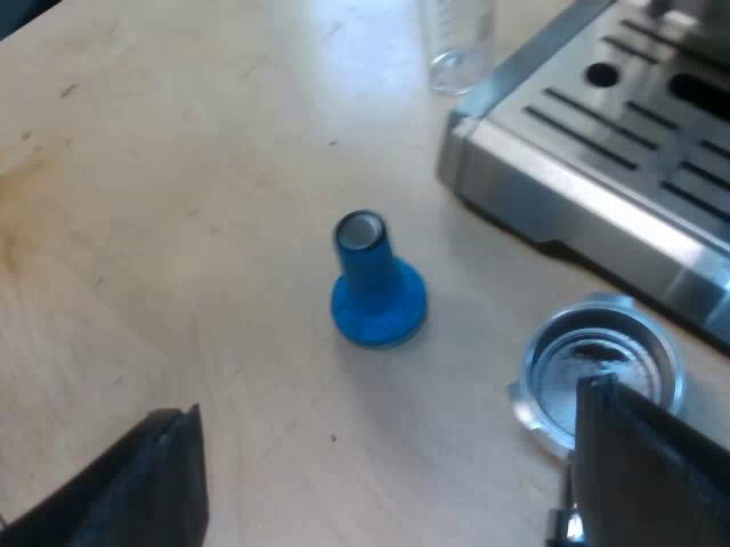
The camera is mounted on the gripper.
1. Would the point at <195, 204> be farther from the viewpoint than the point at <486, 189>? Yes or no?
Yes
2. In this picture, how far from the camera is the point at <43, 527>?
Along the camera's viewing axis, the point at <43, 527> is 73 millimeters out.
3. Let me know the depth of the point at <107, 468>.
The estimated depth of the point at <107, 468> from the camera is 85 millimeters.
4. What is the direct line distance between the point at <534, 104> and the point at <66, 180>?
The segment joining the point at <534, 104> and the point at <66, 180> has a length of 301 millimeters.
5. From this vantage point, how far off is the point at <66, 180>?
In this image, the depth of the point at <66, 180> is roughly 458 millimeters.
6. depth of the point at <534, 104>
The z-distance from the camera to the point at <534, 104> is 354 millimeters.
